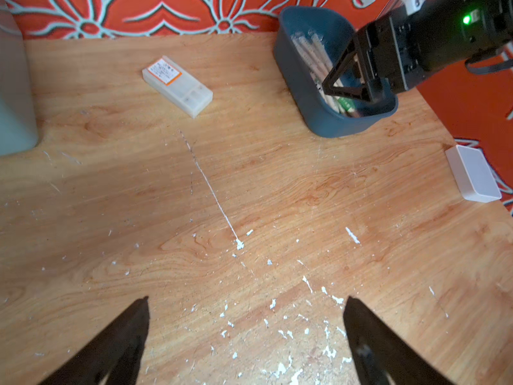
Guess how far the storage box is from the lens. Use inches. Answer in a sentence.
Relative to the camera, the storage box sits at a depth of 13.2 inches.

the small translucent white case how wide
Use inches. Answer in a sentence.
From the image, the width of the small translucent white case is estimated at 2.0 inches.

Measure longest side of the small translucent white case. Use inches. Answer in a sentence.
The longest visible dimension of the small translucent white case is 4.0 inches.

Camera-to-plain white block range in inches? Answer in a sentence.
In this image, the depth of the plain white block is roughly 16.5 inches.

Could you tell me how far apart the wooden table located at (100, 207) and the small translucent white case located at (177, 85) really are in inches? Answer in a sentence.
The Euclidean distance from the wooden table to the small translucent white case measures 7.5 inches.

